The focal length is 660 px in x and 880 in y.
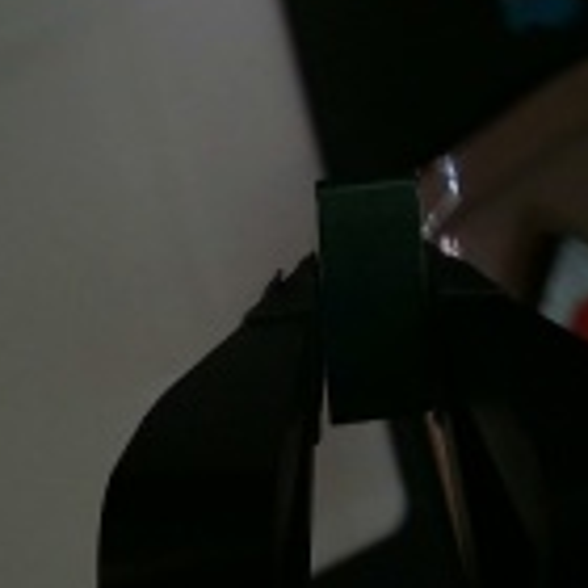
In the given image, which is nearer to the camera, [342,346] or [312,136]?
[342,346]

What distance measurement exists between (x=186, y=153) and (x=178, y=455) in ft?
0.43

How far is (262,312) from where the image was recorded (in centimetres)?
11.6

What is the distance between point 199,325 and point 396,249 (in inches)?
4.18

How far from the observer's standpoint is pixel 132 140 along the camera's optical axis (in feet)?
0.66

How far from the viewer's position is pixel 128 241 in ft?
0.67

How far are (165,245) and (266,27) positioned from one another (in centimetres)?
5.9

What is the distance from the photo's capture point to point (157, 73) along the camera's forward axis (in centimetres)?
19.8

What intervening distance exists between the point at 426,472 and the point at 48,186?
138 millimetres

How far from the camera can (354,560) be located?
0.22 metres

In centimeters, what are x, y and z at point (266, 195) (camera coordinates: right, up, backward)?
(-0.8, 2.3, -20.5)

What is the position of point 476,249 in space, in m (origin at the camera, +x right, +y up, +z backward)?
(0.060, 0.011, -0.212)

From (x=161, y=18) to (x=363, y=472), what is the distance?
12.5 centimetres

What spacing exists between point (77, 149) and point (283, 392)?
0.13m

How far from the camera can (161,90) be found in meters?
0.20

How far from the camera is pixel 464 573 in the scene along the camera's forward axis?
227 millimetres

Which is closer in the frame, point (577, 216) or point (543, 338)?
point (543, 338)

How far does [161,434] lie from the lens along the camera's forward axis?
8.3 centimetres

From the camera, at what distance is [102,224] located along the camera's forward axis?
202mm

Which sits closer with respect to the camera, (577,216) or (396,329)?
(396,329)

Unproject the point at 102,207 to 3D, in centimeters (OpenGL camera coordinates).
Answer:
(-5.8, 2.0, -20.2)
